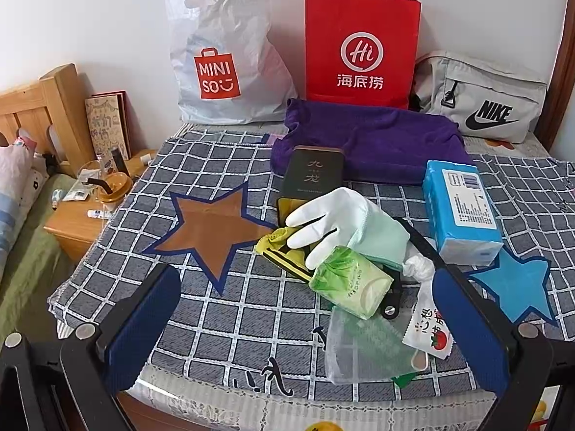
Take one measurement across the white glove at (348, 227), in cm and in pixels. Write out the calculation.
Physical size ≈ 12.4 cm
Edges: (302, 227), (404, 228)
Size in the image = sqrt((404 - 302)^2 + (228 - 227)^2) = 102 px
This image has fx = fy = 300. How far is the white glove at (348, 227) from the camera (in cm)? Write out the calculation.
Distance = focal length * physical size / size in the image = 300 * 12.4 / 102 = 36.5 cm
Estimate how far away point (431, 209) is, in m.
0.41
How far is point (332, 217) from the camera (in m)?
0.36
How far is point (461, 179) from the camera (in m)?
0.41
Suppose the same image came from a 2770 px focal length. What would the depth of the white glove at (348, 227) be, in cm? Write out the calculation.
Distance = focal length * physical size / size in the image = 2770 * 12.4 / 102 = 336.7 cm
